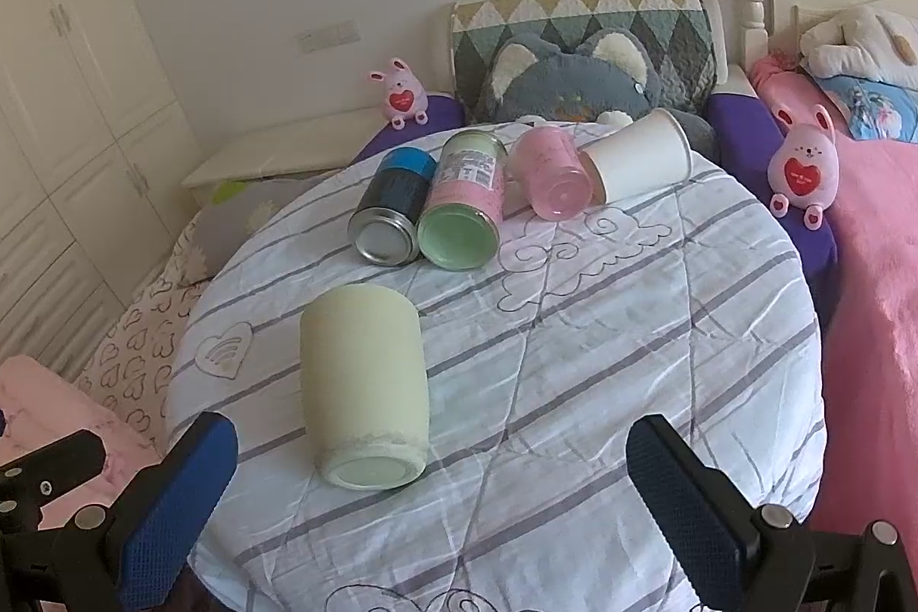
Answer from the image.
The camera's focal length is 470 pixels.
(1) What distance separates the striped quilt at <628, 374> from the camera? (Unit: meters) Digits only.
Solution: 0.261
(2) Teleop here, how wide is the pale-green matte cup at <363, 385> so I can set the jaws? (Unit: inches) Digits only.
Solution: 2.8
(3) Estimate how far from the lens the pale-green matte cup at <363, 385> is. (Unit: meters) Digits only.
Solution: 0.235
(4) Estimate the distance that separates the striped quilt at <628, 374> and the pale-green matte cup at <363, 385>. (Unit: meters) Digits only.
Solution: 0.156
